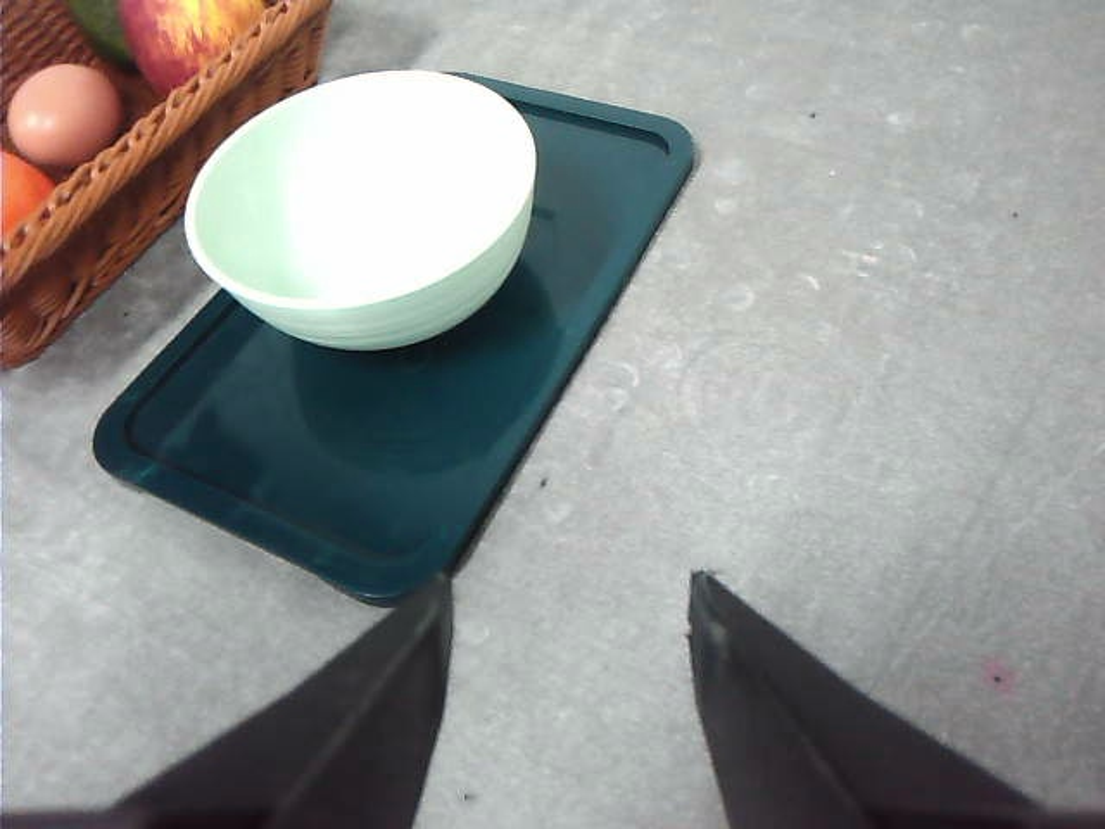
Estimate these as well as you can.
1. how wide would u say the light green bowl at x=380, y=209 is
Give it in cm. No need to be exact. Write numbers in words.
thirteen centimetres
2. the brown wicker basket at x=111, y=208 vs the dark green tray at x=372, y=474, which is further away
the brown wicker basket
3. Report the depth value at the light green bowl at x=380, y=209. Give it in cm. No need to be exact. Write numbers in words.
thirty-five centimetres
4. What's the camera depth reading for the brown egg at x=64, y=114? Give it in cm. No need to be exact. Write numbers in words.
thirty-seven centimetres
